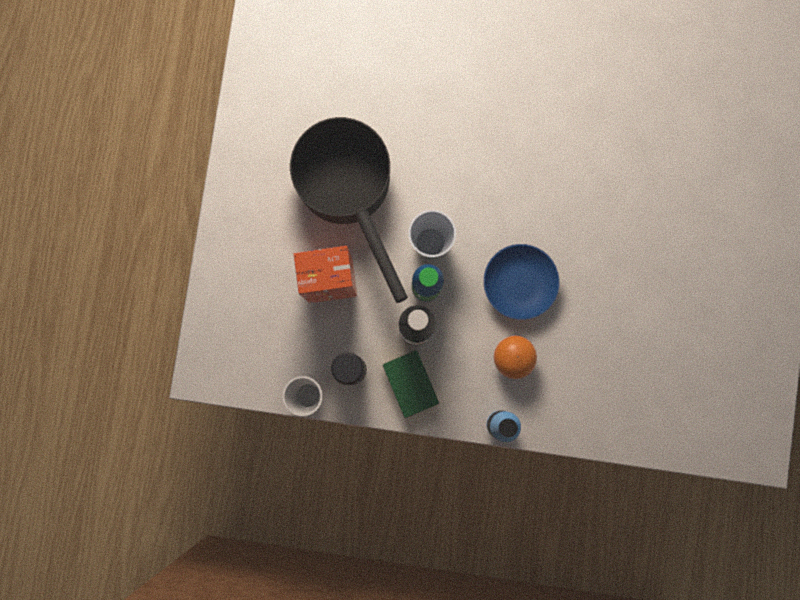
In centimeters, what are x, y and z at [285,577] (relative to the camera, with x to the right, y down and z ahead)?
(-23.3, 56.5, 194.0)

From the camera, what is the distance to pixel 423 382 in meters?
1.64

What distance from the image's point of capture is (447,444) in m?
2.30

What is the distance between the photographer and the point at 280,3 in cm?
172.4

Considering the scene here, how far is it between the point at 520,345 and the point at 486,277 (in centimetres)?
13.7

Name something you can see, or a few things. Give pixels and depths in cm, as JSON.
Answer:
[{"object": "cup", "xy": [302, 396], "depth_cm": 165.7}]

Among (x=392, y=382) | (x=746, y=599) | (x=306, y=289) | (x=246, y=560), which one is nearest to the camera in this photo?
(x=306, y=289)

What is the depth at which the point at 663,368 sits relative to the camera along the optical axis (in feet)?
5.46

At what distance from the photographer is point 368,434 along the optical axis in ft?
7.54

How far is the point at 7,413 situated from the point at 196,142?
0.80m

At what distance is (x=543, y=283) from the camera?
5.480 feet

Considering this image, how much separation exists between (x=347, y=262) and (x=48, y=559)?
127.4 centimetres

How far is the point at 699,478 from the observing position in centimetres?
228.7

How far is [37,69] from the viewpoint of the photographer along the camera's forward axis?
238.0 centimetres

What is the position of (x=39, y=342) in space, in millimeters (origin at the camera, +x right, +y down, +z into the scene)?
(-878, 104, 2320)

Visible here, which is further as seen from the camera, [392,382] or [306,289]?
[392,382]

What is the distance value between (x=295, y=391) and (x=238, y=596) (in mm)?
405

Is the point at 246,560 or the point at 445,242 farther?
the point at 246,560
